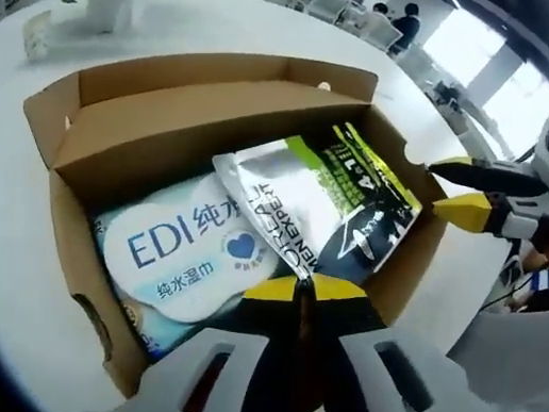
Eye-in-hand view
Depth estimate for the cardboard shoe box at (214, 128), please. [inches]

5.1in

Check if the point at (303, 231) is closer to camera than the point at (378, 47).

yes

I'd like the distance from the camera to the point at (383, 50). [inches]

84.0in

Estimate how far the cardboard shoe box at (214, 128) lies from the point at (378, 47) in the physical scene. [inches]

121.8in

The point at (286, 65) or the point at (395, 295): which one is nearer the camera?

the point at (395, 295)

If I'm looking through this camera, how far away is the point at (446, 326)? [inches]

8.5in

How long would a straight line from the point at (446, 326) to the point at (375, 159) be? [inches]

10.4in

